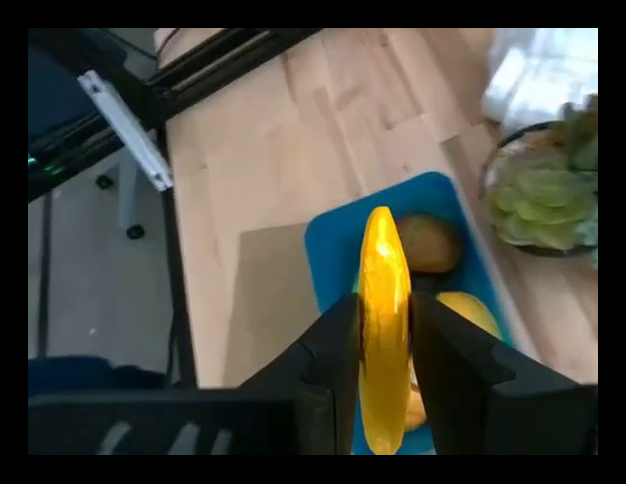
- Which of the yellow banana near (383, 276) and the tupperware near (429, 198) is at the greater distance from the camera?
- The tupperware.
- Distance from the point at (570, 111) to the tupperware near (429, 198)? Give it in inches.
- 4.4 inches.
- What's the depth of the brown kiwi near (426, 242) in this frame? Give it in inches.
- 11.4 inches.
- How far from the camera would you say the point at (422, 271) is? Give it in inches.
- 12.0 inches.
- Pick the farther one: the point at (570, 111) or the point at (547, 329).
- The point at (547, 329).
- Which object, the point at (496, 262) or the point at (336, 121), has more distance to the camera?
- The point at (336, 121).
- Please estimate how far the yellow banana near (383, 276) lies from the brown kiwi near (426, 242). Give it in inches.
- 7.9 inches.
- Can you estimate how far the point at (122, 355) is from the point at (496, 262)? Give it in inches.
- 65.6 inches.
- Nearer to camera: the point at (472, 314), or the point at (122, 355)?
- The point at (472, 314).
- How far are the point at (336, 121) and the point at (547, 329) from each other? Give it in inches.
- 11.7 inches.
